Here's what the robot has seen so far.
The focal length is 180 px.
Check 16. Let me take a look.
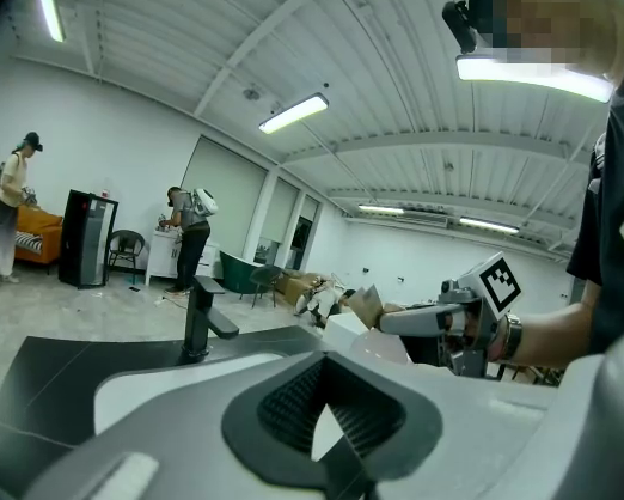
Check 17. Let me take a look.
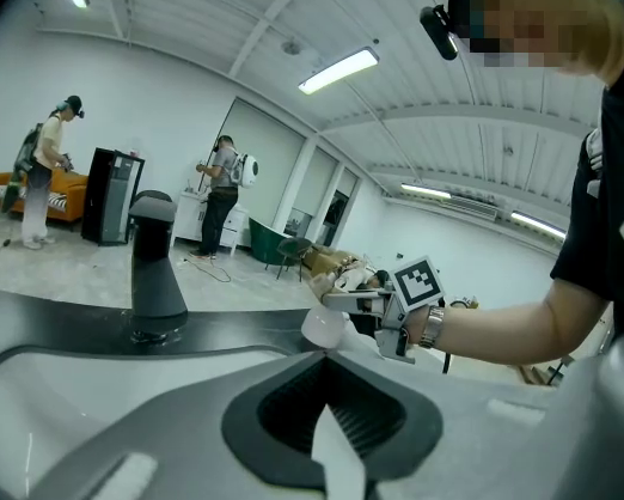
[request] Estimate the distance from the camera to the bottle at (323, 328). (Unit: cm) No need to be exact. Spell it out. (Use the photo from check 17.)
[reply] Thirty-one centimetres.
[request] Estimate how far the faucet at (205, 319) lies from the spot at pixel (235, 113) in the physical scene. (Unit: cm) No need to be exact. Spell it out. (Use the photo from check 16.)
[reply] Three hundred thirty-five centimetres.
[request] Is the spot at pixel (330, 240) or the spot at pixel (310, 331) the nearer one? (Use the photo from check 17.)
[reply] The spot at pixel (310, 331).
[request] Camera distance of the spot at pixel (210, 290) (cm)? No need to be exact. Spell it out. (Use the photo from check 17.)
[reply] One hundred sixty-four centimetres.
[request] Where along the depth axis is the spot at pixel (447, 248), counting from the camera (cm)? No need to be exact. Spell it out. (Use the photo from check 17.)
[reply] Three hundred fifty-three centimetres.
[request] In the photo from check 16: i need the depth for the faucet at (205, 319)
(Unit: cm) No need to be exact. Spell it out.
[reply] Thirty-two centimetres.
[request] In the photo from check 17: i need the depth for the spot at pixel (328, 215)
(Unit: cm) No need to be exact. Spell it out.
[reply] Four hundred thirty-five centimetres.
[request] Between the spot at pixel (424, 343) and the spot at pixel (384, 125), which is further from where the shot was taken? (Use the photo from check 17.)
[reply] The spot at pixel (384, 125).
